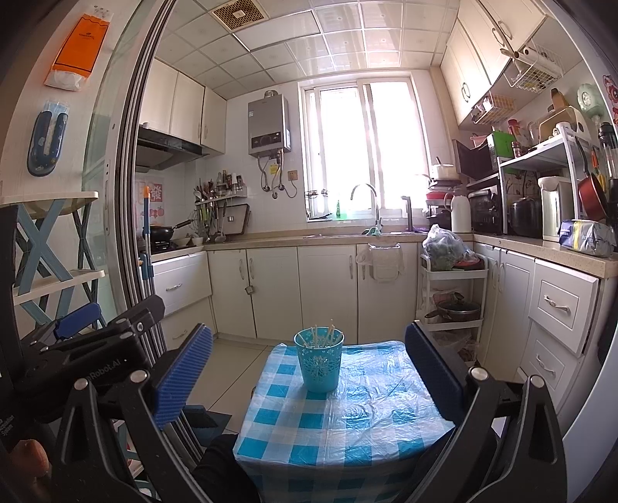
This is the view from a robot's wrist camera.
Q: how far behind pixel (406, 80), depth-wise, is pixel (245, 95)?
A: 33 cm
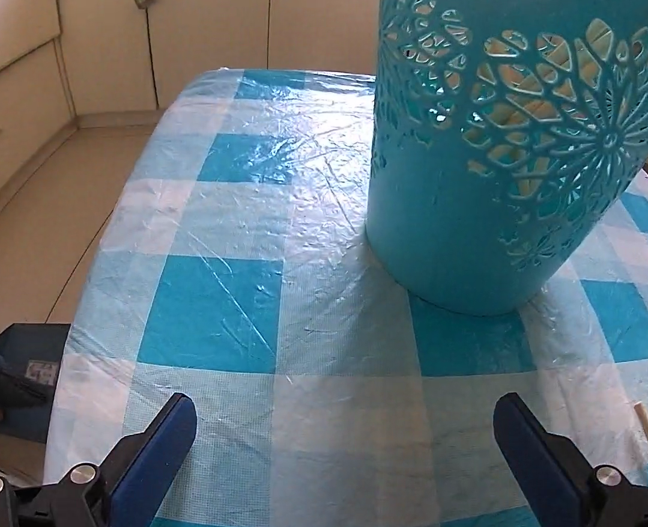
Q: how far behind pixel (121, 503), depth-wise, is pixel (93, 448)?
A: 4 cm
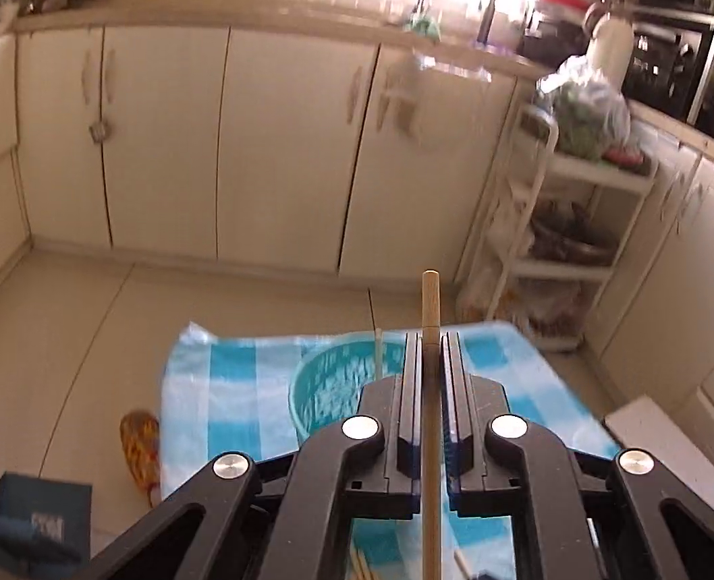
Q: how far behind pixel (366, 457), depth-wise, is pixel (377, 187)?
A: 102 cm
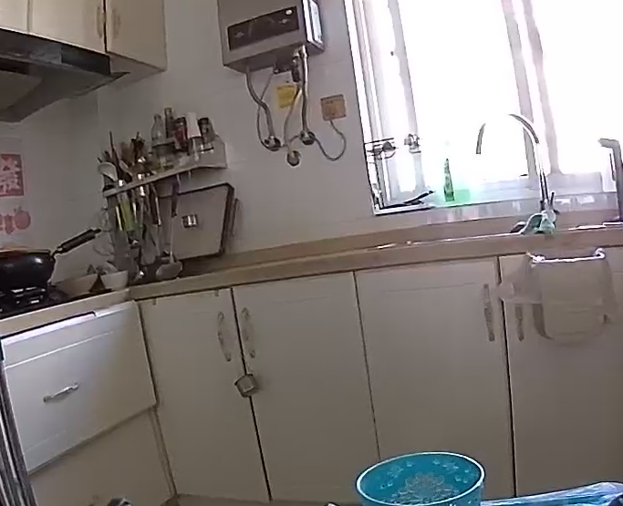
Q: how far behind pixel (616, 228), depth-wise, is pixel (378, 407)?
A: 26 cm
